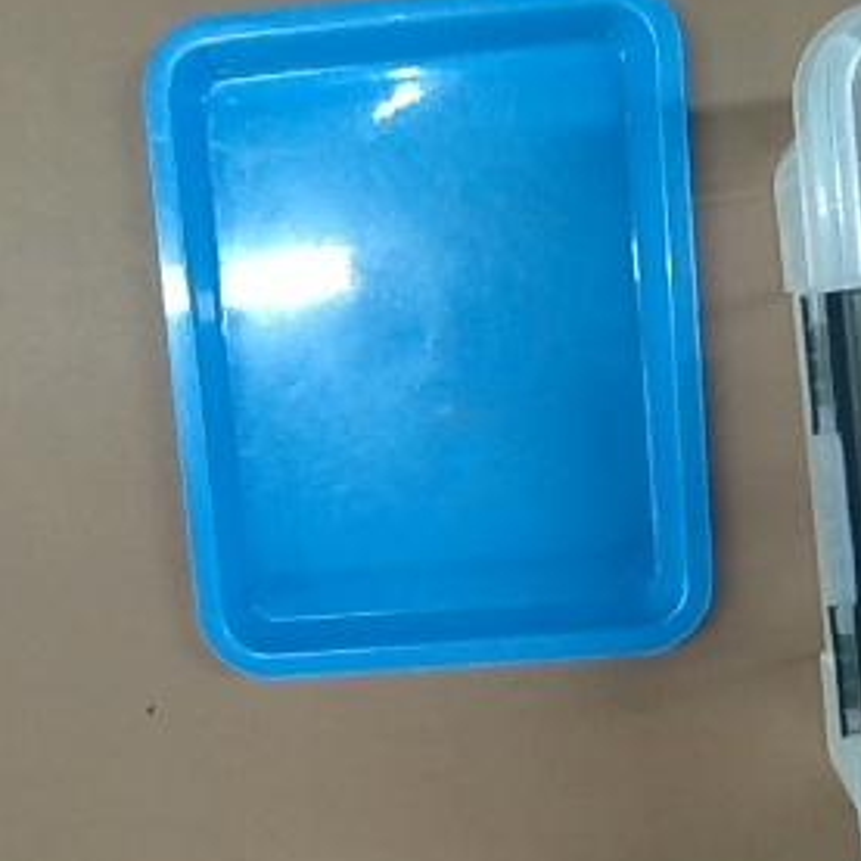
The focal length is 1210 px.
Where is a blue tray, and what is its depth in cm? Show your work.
Location: (430, 253)
Edges: (170, 349), (694, 309)
Apparent size = sqrt((694 - 170)**2 + (349 - 309)**2) = 526 px
True size ~ 26.3 cm
Depth = focal length * true size / apparent size = 1210 * 26.3 / 526 = 60.5 cm
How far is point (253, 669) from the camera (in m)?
0.627
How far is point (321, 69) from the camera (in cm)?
60.7
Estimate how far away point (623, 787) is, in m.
0.651
